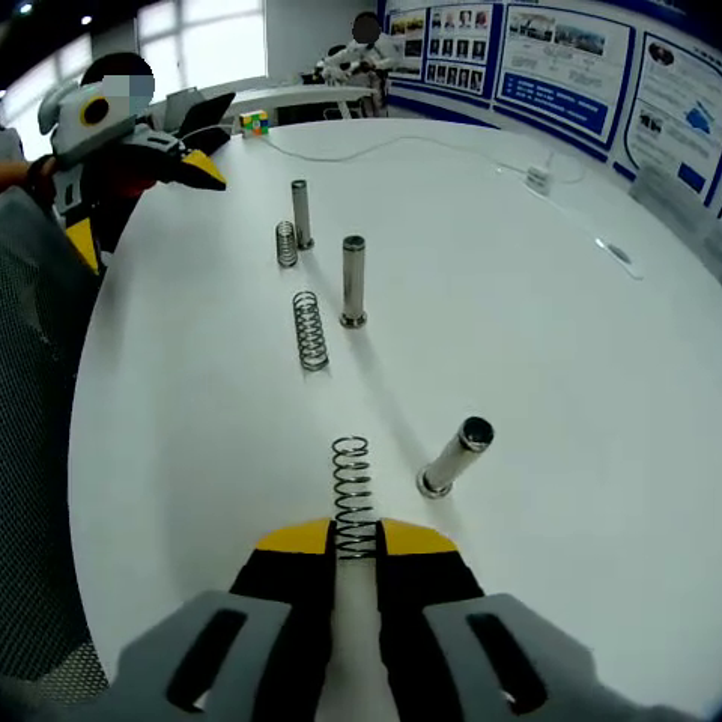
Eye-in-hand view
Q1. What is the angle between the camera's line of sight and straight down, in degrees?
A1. 37 deg.

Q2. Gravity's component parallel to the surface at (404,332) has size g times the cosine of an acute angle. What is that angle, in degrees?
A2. 90 deg.

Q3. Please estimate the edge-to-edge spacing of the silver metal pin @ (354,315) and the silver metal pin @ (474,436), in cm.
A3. 9.5 cm.

